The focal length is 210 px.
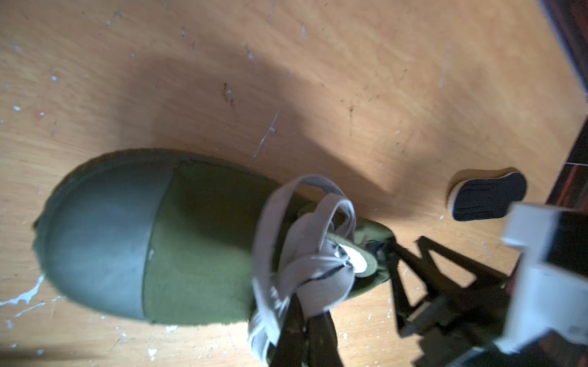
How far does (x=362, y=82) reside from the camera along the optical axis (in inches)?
8.19

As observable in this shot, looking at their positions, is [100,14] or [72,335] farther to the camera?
[72,335]

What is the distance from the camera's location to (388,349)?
36.3 centimetres

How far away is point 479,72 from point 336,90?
0.744 ft

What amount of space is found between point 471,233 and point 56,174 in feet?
1.76

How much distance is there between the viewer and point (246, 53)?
160 mm

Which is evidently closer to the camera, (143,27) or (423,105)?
(143,27)

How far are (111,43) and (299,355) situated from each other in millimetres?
189

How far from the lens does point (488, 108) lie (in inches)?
11.95

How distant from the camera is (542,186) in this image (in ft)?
1.48

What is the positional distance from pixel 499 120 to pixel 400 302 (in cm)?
32.8

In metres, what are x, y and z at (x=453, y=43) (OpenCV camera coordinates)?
(0.182, -0.158, 0.244)

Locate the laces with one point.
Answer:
(305, 228)

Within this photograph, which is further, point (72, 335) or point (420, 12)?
point (420, 12)

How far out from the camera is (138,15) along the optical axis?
131 mm

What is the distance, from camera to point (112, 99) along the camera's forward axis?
0.446ft

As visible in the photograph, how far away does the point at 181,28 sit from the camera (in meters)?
0.14

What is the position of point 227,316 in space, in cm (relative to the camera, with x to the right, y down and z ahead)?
(-5.5, 9.4, 15.6)
